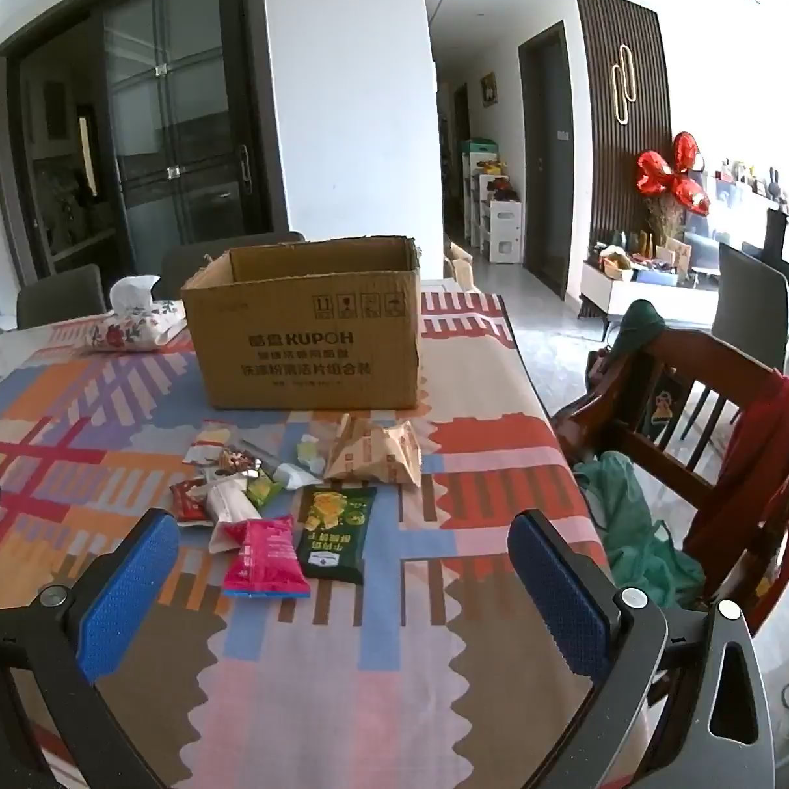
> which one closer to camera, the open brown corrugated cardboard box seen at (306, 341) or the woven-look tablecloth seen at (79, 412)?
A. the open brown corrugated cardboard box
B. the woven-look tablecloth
A
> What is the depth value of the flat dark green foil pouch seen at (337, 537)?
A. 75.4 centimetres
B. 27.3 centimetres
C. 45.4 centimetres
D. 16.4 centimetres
B
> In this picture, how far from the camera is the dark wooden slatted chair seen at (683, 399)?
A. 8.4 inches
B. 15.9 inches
B
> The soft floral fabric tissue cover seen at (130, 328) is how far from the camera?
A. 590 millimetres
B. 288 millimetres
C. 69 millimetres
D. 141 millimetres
A
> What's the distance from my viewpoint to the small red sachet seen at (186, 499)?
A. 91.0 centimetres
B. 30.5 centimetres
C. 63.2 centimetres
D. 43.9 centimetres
B
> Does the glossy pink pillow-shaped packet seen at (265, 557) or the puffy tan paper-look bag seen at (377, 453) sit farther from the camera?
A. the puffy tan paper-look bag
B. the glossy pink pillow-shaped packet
A
